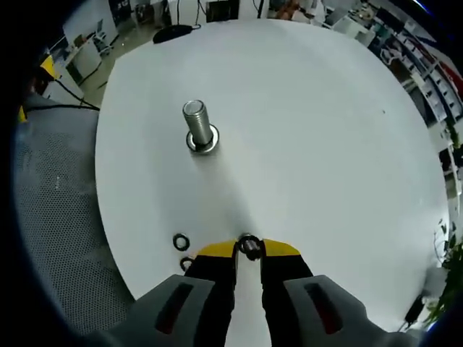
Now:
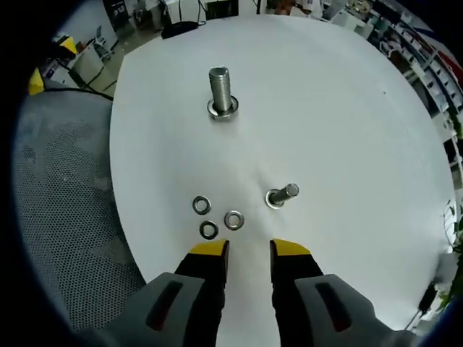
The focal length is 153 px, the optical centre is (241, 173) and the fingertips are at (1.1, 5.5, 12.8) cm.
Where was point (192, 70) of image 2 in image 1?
[179, 86]
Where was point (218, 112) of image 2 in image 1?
[197, 146]
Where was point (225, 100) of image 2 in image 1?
[203, 135]
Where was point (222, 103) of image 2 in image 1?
[201, 138]
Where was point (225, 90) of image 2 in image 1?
[203, 126]
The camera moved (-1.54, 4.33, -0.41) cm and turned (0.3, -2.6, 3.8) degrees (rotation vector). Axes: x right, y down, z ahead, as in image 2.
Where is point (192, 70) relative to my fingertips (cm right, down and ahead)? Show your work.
Match in image 1: (179, 86)
Lens distortion: too large to triangulate
Depth by eye ≈ 21.1 cm
Right of the camera ≈ -8.5 cm
Down from the camera ≈ -17.9 cm
From the fingertips = (right, down, depth) − fingertips = (-8.5, -17.9, 21.1) − (1.1, 5.5, 12.8) = (-9.6, -23.4, 8.3) cm
Would the fingertips close on that exact spot? no
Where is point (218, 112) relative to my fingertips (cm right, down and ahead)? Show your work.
Match in image 1: (197, 146)
Lens distortion: small
Without the rotation = (197, 146) rotated by (-0.3, 2.6, -3.8) degrees = (203, 150)
Parallax in y = 150 − 112 = 38 px
Pixels from centre = 150 − 173 = -23 px
Depth = (focal length × move down − pixels from centre × move ahead) ÷ parallax = (153 × 4.33 − (-23) × (-0.41)) ÷ 38 = (662.49 − 9.43) ÷ 38 = 653.06 ÷ 38 = 17.2 cm
Right of the camera ≈ -2.7 cm
Down from the camera ≈ -7.4 cm
From the fingertips = (right, down, depth) − fingertips = (-2.7, -7.4, 17.2) − (1.1, 5.5, 12.8) = (-3.8, -12.9, 4.4) cm
Would the fingertips close on that exact spot? no
